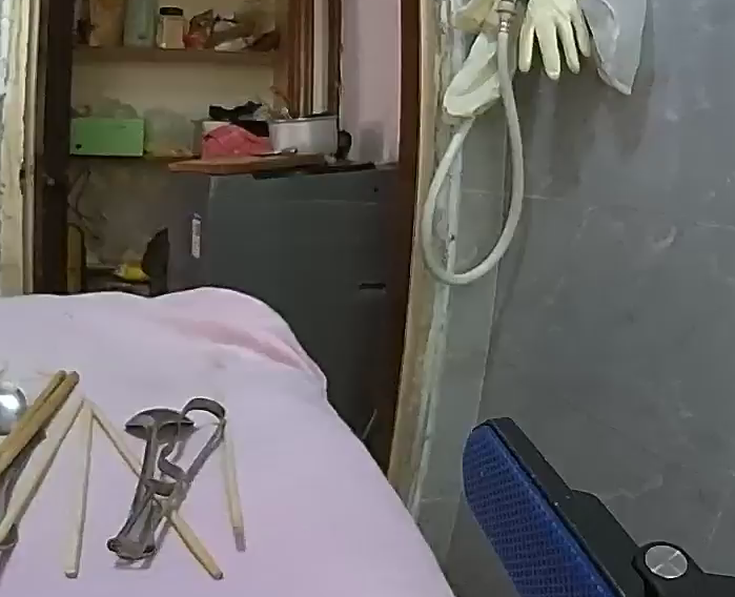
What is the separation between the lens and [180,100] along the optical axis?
215.0cm

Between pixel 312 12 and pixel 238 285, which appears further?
pixel 312 12

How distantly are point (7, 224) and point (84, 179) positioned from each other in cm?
133.0

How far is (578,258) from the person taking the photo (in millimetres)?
940

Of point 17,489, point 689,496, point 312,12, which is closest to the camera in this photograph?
point 17,489

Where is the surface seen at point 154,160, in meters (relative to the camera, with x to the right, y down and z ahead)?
(-0.722, -0.473, 2.090)

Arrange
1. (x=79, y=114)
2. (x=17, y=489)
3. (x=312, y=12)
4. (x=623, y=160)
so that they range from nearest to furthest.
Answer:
(x=17, y=489) → (x=623, y=160) → (x=79, y=114) → (x=312, y=12)

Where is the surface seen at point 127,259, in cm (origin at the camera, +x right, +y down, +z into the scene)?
(-83.9, -13.4, 216.4)

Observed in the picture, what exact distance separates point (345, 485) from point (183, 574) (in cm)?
11.2

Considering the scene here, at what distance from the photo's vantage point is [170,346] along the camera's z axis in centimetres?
53.0

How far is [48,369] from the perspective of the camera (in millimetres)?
449

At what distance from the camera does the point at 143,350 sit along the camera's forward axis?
51.2 cm

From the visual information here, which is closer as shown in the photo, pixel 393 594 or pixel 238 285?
pixel 393 594

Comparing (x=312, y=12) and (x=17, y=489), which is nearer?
(x=17, y=489)

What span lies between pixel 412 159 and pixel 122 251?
1389mm

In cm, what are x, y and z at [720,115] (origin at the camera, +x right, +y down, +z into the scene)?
(42.8, -19.1, 65.6)

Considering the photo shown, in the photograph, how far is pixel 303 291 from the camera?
1455 mm

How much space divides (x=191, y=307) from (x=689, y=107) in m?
0.626

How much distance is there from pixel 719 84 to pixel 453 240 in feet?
1.829

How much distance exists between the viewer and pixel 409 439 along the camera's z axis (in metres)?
1.232

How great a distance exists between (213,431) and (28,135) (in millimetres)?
733

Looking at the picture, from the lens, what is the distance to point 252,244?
4.534 feet

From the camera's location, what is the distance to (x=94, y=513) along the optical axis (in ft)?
0.927
